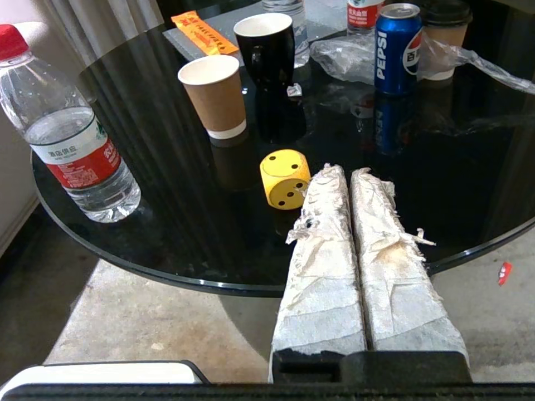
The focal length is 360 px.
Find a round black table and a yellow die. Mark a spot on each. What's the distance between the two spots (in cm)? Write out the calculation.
Round black table: pixel (515, 184), depth: about 40.4 cm
Yellow die: pixel (285, 178), depth: about 36.9 cm
Difference across the image: about 25.8 cm
Depth difference = 40.4 - 36.9 = 3.5 cm
Total distance = sqrt(difference across the image^2 + depth difference^2) = sqrt(25.8^2 + 3.5^2) = 26.0 cm
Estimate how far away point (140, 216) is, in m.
0.422
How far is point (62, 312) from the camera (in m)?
0.842
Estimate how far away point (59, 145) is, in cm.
33.5
